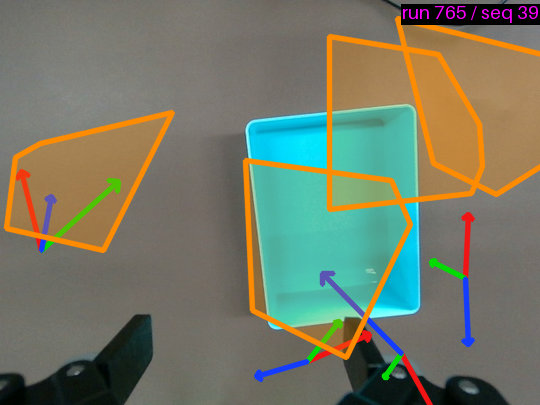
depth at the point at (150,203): 57.0 centimetres
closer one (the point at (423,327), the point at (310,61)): the point at (310,61)
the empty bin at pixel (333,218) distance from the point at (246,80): 28.1 centimetres
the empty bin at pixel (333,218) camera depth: 58.6 centimetres
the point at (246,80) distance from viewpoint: 54.0 centimetres
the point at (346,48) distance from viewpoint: 53.6 centimetres
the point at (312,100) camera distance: 54.8 centimetres
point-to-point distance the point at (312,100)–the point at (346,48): 9.9 centimetres
